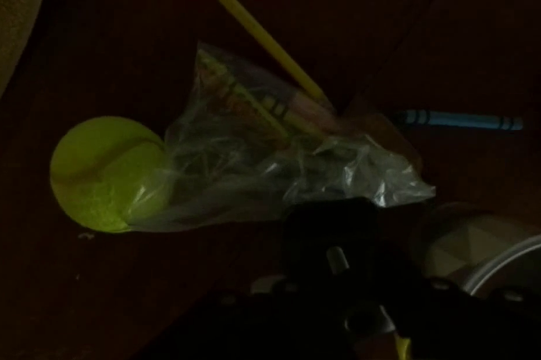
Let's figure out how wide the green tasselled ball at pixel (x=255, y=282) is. I can't find the green tasselled ball in this picture.
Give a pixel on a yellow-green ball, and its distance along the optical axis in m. (x=106, y=175), 0.214m
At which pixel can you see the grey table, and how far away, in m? No grey table in view, so I can't say.
